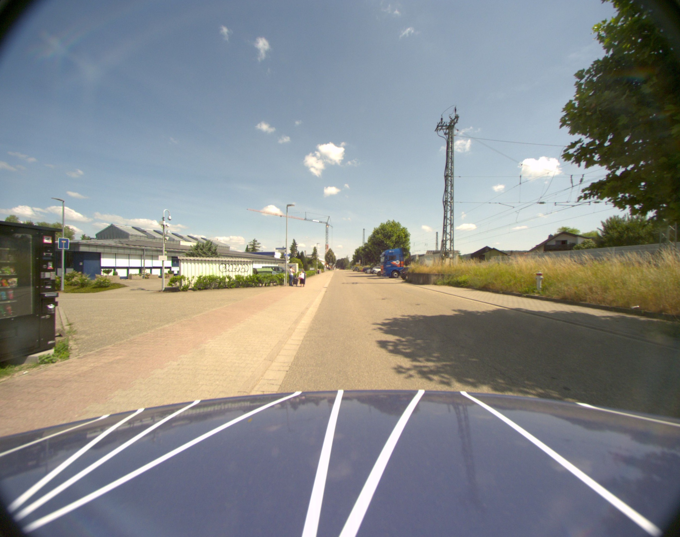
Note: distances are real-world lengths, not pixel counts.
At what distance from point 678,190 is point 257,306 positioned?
1140 centimetres

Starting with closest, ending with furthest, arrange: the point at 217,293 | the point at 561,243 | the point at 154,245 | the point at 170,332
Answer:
the point at 170,332, the point at 217,293, the point at 154,245, the point at 561,243

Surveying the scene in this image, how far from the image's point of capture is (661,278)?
7592 mm

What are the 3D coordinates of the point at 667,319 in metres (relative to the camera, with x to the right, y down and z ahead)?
(8.48, 1.25, 6.20)

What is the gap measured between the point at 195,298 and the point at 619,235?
4364cm

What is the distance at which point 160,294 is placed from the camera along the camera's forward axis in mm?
15153

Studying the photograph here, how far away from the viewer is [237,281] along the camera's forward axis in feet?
55.4

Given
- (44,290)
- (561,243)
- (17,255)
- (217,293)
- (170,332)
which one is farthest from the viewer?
(561,243)

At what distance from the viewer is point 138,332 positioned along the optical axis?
5674 mm

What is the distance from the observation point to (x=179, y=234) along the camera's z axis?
40.9 metres

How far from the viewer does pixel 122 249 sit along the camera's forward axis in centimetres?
2297

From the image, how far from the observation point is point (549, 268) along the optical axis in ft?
38.2

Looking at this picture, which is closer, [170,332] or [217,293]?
[170,332]

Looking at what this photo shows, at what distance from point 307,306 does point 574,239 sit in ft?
221

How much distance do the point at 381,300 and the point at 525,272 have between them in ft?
24.8

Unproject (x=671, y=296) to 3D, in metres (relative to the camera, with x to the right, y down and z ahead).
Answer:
(8.96, 0.68, 6.48)

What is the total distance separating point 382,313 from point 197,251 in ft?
84.0

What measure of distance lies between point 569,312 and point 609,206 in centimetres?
369

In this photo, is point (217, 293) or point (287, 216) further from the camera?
point (287, 216)

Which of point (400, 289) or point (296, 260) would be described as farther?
point (296, 260)

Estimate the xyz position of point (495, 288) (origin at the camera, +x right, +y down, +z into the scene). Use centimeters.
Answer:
(847, 95, 1314)

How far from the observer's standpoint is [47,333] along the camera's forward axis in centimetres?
368

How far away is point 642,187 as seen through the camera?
4833 mm
